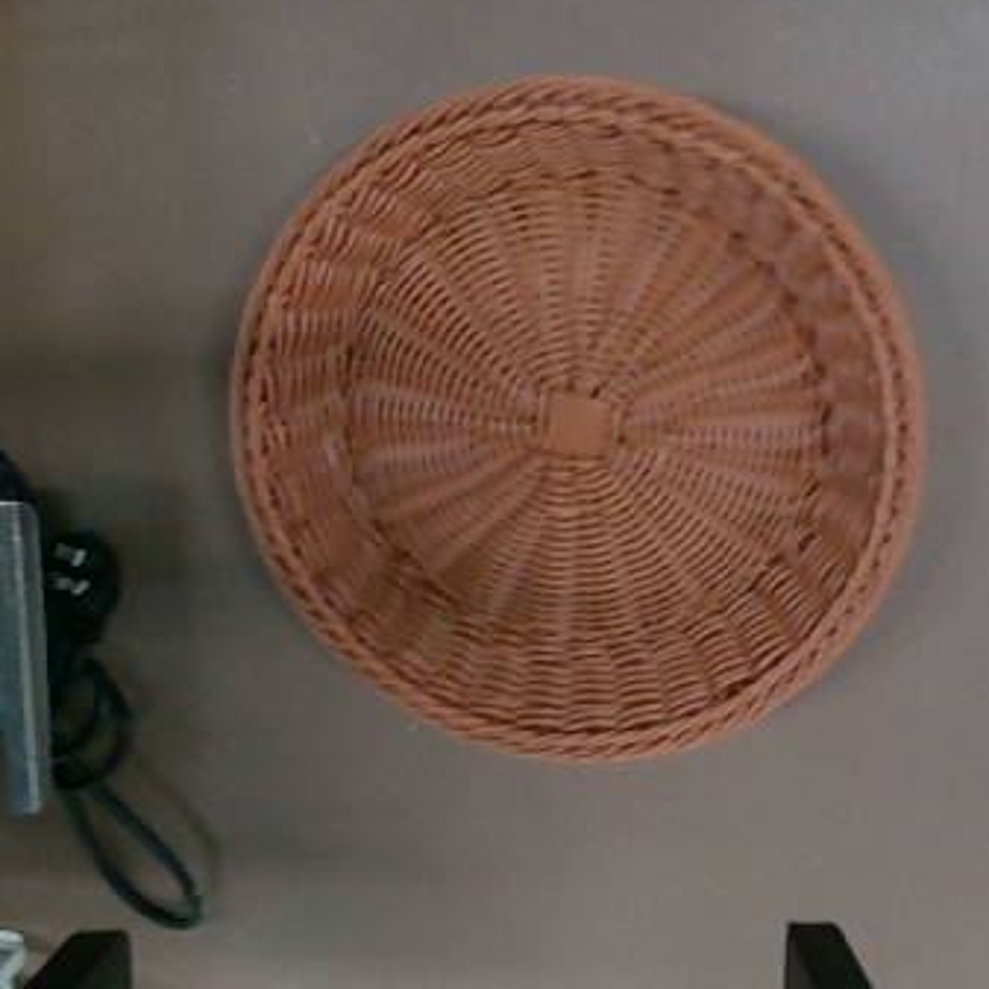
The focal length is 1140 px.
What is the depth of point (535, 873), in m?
0.60
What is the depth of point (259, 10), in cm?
49.2
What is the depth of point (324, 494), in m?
0.52
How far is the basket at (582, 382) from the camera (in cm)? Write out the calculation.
Real span: about 29.0 cm
Edges: (311, 194), (848, 641)
Apparent span = sqrt((848 - 311)^2 + (641 - 194)^2) = 699 px
Distance from the camera = focal length * real span / apparent span = 1140 * 29.0 / 699 = 47.3 cm
